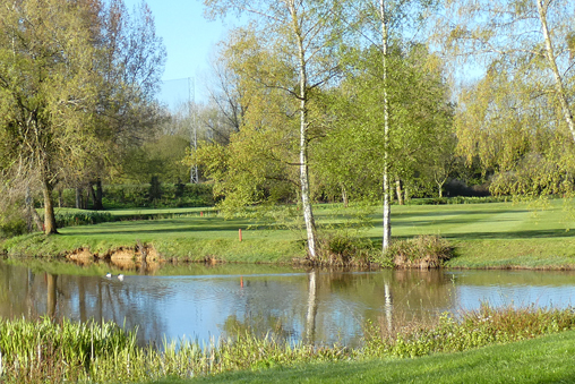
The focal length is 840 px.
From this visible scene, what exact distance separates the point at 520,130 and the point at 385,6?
7385 millimetres

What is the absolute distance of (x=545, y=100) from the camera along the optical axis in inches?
1039

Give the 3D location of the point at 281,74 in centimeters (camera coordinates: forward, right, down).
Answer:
(3057, -25, -425)

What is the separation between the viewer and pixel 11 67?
36.4 metres

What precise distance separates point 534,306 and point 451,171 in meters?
56.9

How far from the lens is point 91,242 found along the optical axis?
37.1m

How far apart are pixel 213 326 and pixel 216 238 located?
16.2m

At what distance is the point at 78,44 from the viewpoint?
37523 mm

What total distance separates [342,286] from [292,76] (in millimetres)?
8725

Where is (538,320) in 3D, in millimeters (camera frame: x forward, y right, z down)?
(15619, 4518, 2324)

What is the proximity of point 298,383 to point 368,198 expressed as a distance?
22.1 meters

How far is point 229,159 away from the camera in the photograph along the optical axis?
30819mm

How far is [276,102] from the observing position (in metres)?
31.0

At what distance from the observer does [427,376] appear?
9.02 metres

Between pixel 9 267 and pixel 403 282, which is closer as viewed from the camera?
pixel 403 282

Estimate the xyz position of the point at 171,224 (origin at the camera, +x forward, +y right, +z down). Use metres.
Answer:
(44.43, -6.20, 1.75)

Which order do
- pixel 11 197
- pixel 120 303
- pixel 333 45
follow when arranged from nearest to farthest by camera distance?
pixel 120 303, pixel 333 45, pixel 11 197

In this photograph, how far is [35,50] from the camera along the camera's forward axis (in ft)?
124

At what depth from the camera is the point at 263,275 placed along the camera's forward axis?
29.1m

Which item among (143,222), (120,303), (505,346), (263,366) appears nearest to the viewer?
(505,346)

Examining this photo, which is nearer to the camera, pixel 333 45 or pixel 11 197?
pixel 333 45

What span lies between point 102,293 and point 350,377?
58.4 feet

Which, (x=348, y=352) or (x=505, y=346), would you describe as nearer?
(x=505, y=346)
